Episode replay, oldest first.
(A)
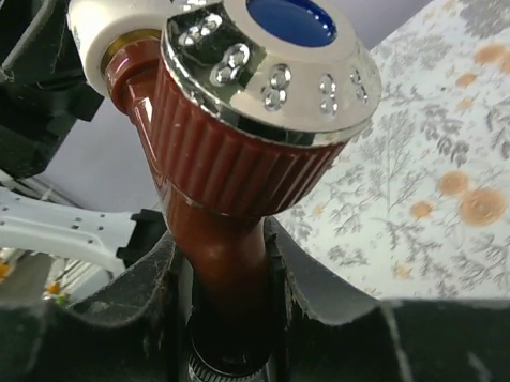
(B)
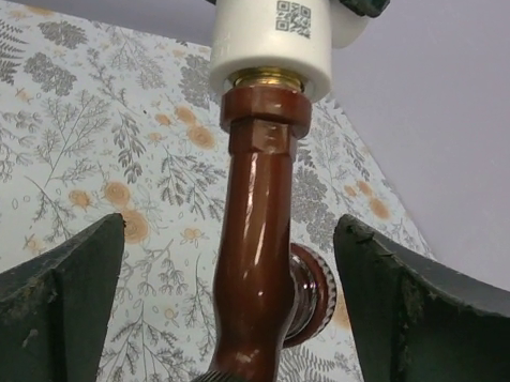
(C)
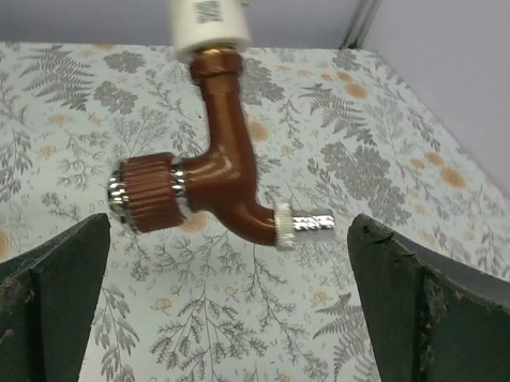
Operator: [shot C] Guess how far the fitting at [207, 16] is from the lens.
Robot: Around 7.2 inches.
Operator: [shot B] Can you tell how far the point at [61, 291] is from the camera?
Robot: Around 3.5 inches.
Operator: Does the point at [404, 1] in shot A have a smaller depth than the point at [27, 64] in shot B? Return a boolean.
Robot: False
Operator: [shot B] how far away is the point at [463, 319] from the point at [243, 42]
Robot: Around 3.4 inches.
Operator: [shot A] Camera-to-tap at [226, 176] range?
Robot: Around 3.4 inches.
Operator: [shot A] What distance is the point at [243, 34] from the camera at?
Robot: Around 3.0 inches.
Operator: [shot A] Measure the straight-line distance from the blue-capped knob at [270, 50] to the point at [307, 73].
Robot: Around 0.3 inches.
